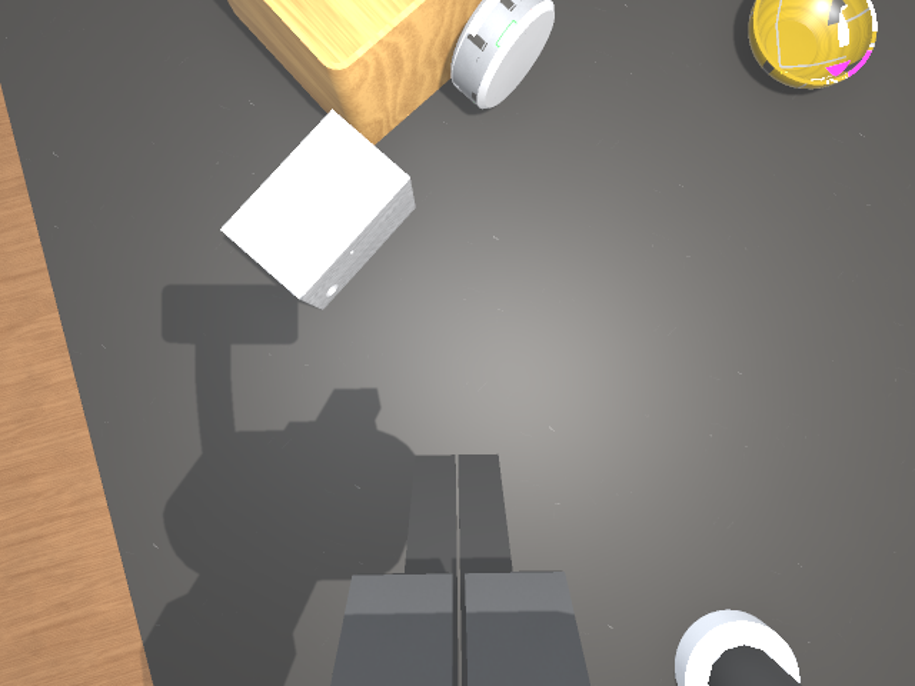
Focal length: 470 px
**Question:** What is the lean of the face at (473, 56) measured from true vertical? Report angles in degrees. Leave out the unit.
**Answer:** 37

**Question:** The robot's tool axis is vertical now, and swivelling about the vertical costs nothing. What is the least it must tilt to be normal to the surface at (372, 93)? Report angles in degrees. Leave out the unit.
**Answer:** 90

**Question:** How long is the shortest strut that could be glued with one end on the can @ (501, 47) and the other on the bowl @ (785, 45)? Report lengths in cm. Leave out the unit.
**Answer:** 16.6

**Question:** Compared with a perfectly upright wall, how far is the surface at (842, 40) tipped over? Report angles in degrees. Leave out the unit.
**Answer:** 53

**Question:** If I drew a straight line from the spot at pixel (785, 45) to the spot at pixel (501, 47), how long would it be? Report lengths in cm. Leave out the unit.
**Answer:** 27.3

